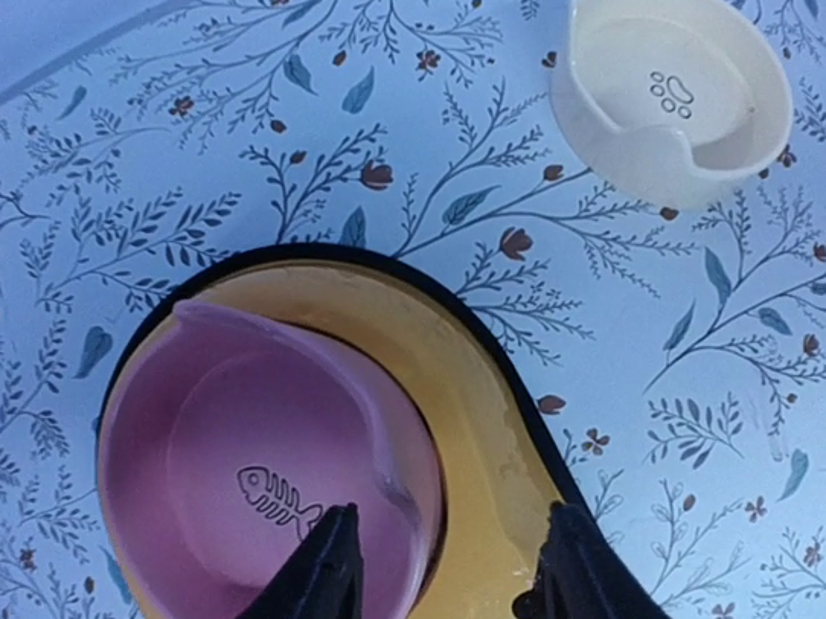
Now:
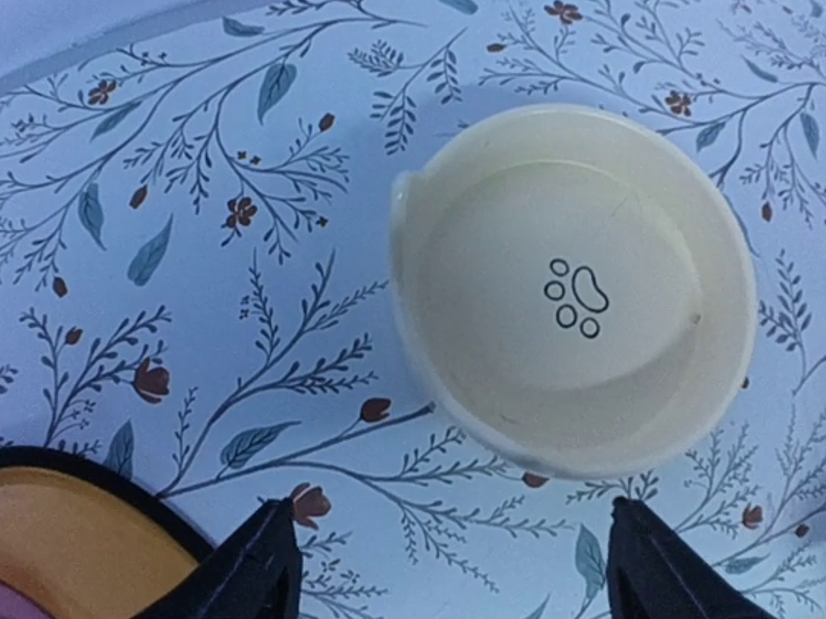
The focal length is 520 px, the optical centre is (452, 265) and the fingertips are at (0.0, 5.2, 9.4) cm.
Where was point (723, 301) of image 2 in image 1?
[768, 93]
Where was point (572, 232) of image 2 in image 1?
[661, 57]
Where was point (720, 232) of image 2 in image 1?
[758, 49]
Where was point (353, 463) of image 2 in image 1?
[544, 209]
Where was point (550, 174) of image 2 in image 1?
[639, 24]
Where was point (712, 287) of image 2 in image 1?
[759, 90]
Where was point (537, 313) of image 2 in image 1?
[649, 103]
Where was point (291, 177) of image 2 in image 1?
[461, 36]
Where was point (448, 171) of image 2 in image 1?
[581, 18]
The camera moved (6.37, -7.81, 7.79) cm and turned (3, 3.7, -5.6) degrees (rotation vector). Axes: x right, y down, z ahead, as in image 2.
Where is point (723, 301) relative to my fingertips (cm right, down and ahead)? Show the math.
Same point in image 1: (768, 93)
Lens distortion: too large to triangulate
Depth ≈ 17.5 cm
Right of the camera ≈ 10.0 cm
Down from the camera ≈ 1.3 cm
Offset = (right, down, depth) - fingertips = (10.0, 1.3, 17.5) - (0.0, 5.2, 9.4) = (10.0, -3.9, 8.1) cm
Is that point where the fingertips would close? no
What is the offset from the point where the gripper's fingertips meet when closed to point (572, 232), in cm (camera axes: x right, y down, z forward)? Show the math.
Same point in image 1: (661, 57)
Lens distortion: too large to triangulate
Depth ≈ 19.1 cm
Right of the camera = (x - centre x) · depth / focal length = (572 - 452) · 19.1 / 520 = 4.4 cm
Down from the camera = (y - centre y) · depth / focal length = (232 - 265) · 19.1 / 520 = -1.2 cm
Offset = (right, down, depth) - fingertips = (4.4, -1.2, 19.1) - (0.0, 5.2, 9.4) = (4.4, -6.4, 9.7) cm
Is that point where the fingertips would close? no
